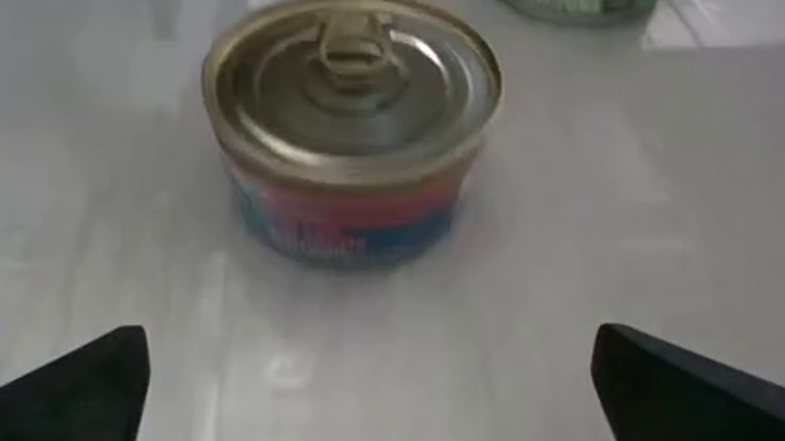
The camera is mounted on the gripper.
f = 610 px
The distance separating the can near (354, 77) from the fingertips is 10cm.
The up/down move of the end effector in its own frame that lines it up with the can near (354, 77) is 4cm up.
